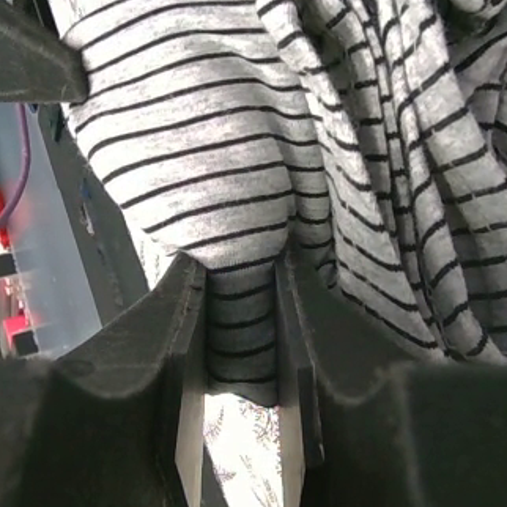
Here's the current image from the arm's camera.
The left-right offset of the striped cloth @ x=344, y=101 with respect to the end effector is 0.7 inches to the right.
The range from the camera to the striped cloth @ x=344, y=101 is 4.3 inches.
